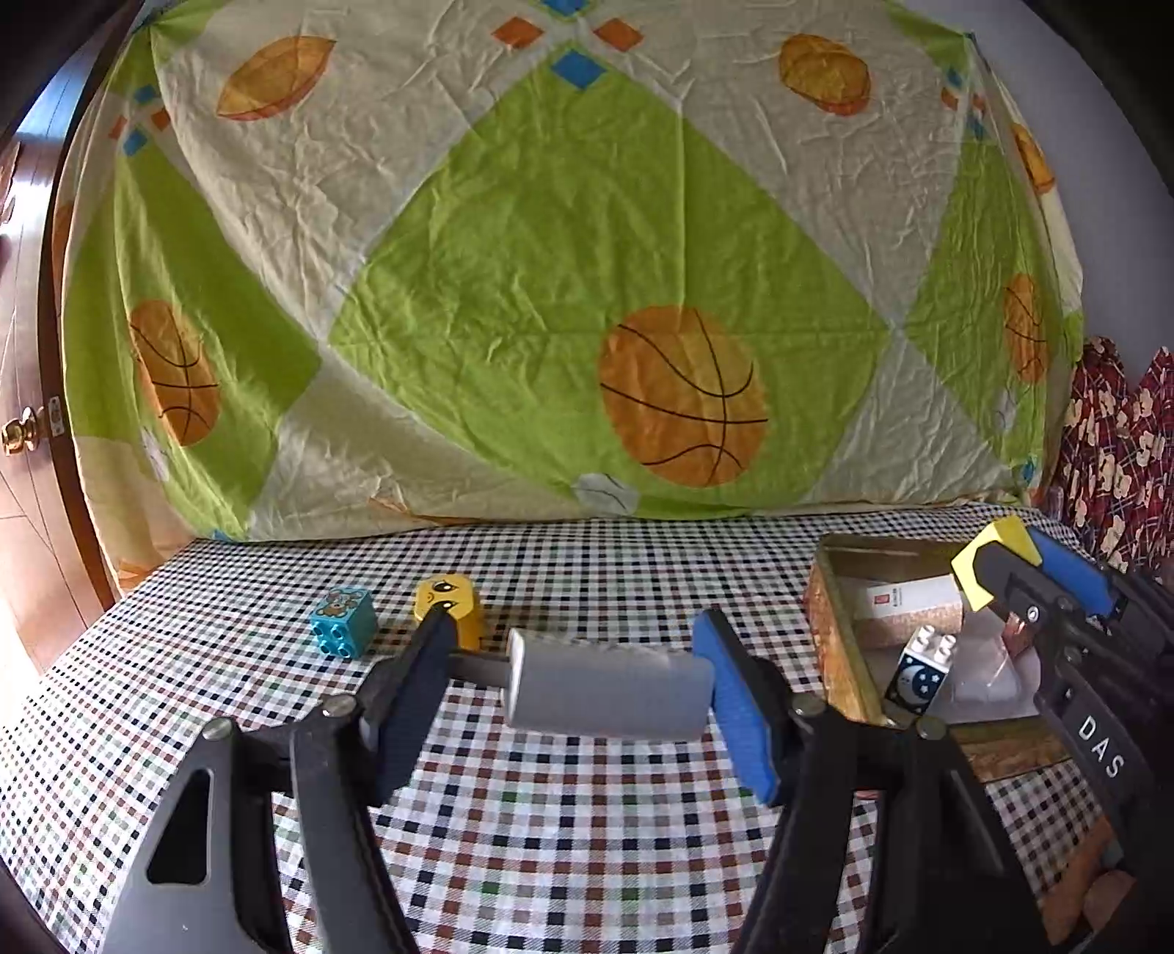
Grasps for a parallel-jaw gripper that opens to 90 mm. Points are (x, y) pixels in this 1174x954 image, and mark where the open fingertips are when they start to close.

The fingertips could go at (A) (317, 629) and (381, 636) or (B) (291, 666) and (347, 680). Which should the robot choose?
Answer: A

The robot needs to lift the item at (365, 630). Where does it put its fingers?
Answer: [[309, 627], [395, 630]]

